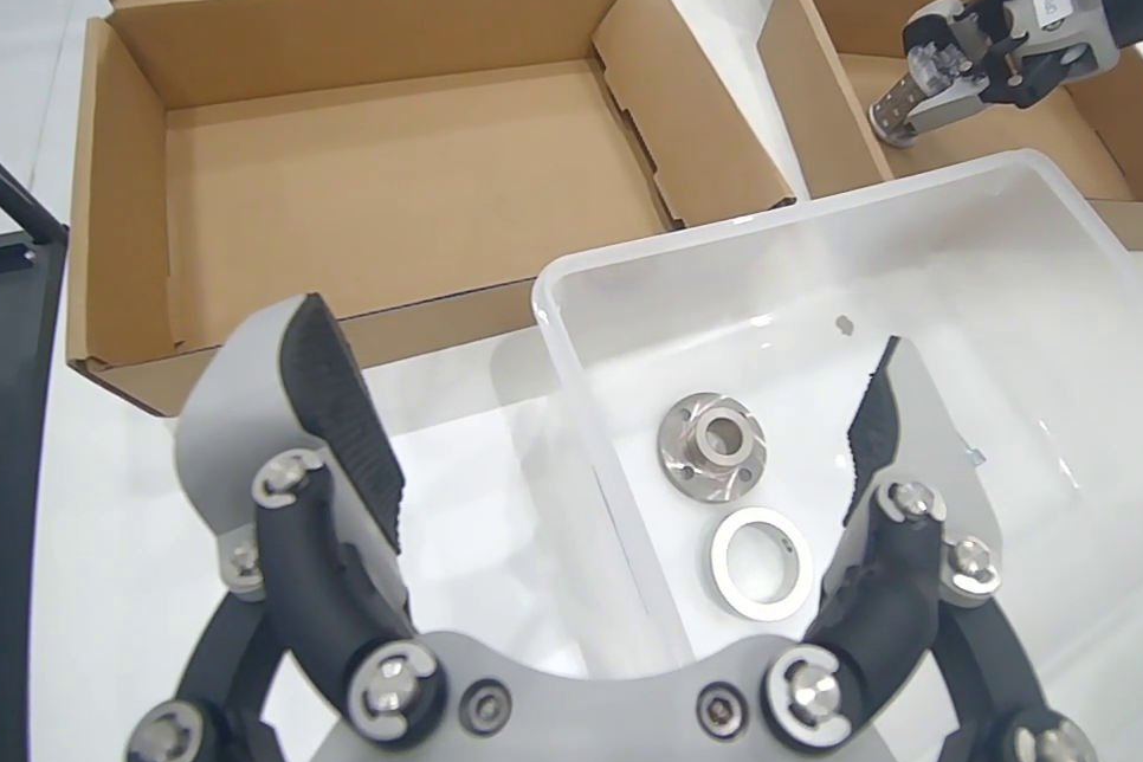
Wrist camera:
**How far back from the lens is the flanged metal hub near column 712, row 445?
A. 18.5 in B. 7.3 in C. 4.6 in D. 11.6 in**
D. 11.6 in

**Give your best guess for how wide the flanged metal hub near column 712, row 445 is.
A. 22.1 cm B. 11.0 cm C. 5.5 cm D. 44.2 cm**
C. 5.5 cm

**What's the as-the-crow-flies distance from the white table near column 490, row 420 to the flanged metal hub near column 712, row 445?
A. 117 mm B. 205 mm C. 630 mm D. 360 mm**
A. 117 mm

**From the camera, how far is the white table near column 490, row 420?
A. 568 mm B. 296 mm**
B. 296 mm

